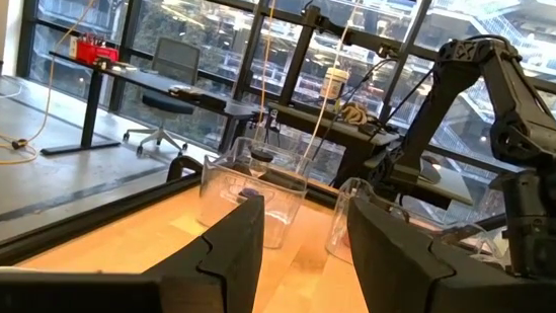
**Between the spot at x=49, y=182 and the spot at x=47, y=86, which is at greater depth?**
spot at x=47, y=86

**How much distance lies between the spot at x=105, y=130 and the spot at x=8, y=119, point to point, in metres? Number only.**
0.81

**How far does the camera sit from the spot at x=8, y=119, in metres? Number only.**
2.94

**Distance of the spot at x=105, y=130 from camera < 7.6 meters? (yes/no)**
yes

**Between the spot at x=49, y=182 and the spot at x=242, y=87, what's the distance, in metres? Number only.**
2.03

